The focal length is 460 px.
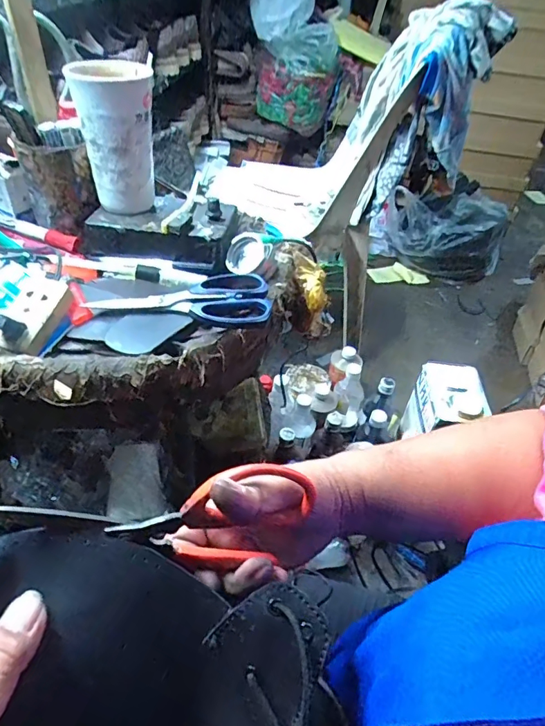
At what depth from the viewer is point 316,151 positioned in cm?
180.5

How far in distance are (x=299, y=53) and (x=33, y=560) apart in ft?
5.499

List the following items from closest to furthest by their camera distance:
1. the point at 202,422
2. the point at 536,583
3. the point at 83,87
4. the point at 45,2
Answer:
1. the point at 536,583
2. the point at 83,87
3. the point at 202,422
4. the point at 45,2

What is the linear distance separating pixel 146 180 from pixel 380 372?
0.817 m

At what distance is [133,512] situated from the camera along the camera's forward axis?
1.772 feet

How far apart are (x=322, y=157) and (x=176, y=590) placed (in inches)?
73.46

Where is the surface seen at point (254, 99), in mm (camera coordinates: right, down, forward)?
(-63, -911, 1604)

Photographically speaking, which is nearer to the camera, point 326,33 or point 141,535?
point 141,535

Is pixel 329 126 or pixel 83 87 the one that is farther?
pixel 329 126

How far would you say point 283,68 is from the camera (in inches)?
59.95

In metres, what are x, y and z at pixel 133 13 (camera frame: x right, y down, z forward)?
(-0.326, -0.822, 1.090)

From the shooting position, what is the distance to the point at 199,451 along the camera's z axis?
0.629 m

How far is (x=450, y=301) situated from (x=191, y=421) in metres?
1.160

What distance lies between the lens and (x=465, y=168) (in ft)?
5.308

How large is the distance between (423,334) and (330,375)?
46.6 centimetres

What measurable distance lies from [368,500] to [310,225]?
856 mm

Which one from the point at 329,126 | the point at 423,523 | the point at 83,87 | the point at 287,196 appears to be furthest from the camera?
the point at 329,126

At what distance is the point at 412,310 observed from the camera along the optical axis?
1489 mm

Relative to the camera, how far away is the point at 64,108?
50.5 centimetres

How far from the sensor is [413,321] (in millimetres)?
1447

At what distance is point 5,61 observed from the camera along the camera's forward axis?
48.2cm

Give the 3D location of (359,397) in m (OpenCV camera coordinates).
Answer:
(0.188, 0.074, 1.002)

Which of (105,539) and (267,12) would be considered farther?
(267,12)
